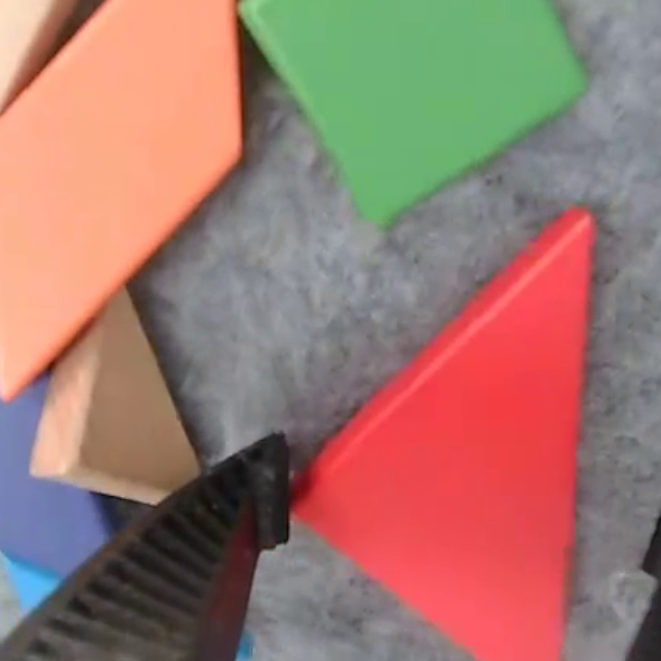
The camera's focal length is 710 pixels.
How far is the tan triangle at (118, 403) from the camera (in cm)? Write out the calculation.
Actual size: about 2.2 cm
Edges: (36, 437), (166, 385)
Size in the image = sqrt((166 - 36)^2 + (437 - 385)^2) = 140 px
Distance from the camera = focal length * actual size / size in the image = 710 * 2.2 / 140 = 11.2 cm
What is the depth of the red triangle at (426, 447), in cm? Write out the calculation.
Actual size: about 4.1 cm
Edges: (329, 440), (575, 458)
Size in the image = sqrt((575 - 329)^2 + (458 - 440)^2) = 247 px
Distance from the camera = focal length * actual size / size in the image = 710 * 4.1 / 247 = 11.8 cm
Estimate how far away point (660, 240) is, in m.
0.114
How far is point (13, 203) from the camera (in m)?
0.099
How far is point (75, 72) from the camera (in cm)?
9.5
